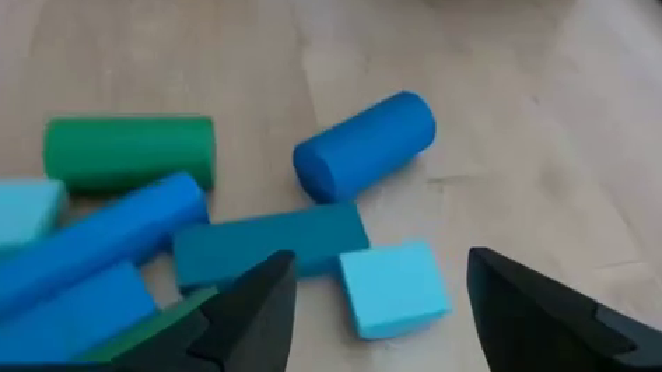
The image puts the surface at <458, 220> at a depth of 0.207 metres.
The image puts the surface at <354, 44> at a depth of 0.275 metres.
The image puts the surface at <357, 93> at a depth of 0.248 metres.
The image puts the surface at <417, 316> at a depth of 0.159 metres.
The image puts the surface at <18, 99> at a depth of 0.212 metres.
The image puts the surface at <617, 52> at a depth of 0.312 metres.
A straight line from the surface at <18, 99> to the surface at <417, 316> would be 0.203 metres long.
